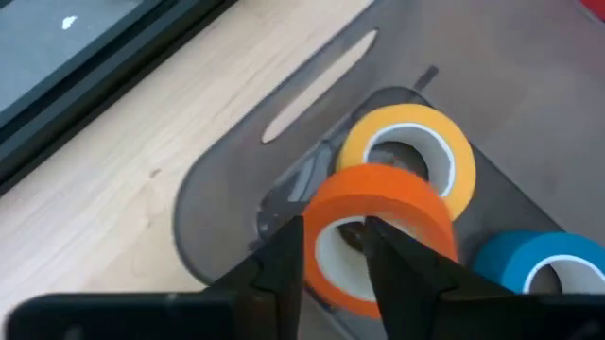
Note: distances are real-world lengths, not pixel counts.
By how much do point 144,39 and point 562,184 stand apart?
0.229 metres

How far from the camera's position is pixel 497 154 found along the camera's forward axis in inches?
6.36

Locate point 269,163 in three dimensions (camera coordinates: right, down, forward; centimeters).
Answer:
(-1.8, -0.5, 15.8)

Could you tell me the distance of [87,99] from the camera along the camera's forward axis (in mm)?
149

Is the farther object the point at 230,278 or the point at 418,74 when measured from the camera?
the point at 418,74

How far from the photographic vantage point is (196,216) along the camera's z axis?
0.153m

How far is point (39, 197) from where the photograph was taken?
0.151 metres

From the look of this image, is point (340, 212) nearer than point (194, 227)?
Yes

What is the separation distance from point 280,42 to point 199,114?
59mm

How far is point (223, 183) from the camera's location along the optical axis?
0.156m

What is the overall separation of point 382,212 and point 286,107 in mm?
86

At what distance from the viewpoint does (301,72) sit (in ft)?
0.547

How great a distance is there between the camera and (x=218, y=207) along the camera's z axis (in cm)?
15.4

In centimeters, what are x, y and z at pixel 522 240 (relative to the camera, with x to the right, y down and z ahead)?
(9.8, 3.0, 13.7)

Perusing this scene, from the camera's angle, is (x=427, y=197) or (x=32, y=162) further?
(x=32, y=162)

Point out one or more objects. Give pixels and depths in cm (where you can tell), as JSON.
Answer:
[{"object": "blue roll", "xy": [539, 275]}, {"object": "orange tape roll", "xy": [380, 191], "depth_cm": 10.2}, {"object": "yellow roll", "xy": [416, 142], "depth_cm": 14.6}]

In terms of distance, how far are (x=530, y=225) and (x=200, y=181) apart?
171 mm

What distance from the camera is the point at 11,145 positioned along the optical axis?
0.140 m
